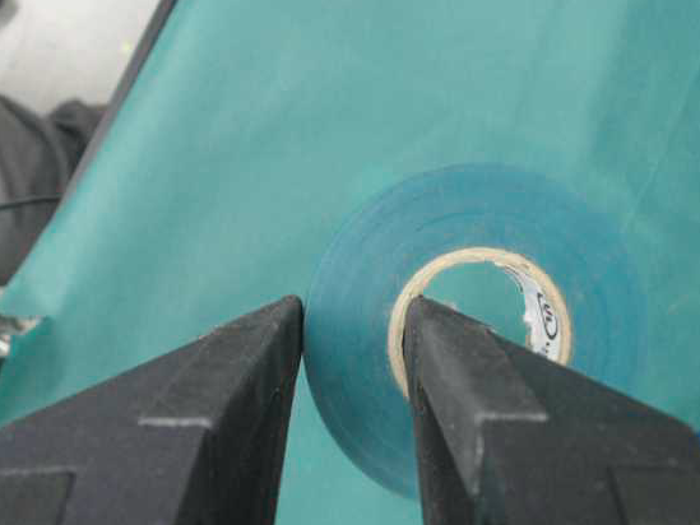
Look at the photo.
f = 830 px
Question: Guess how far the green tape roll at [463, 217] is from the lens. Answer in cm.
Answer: I'd say 15.2cm.

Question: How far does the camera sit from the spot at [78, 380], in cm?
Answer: I'd estimate 34.8cm.

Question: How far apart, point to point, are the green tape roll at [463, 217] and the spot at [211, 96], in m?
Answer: ~0.231m

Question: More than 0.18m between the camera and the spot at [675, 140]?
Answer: yes

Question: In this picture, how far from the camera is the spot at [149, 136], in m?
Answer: The spot at [149, 136] sits about 0.358m away.

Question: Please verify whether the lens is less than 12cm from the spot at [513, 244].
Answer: no

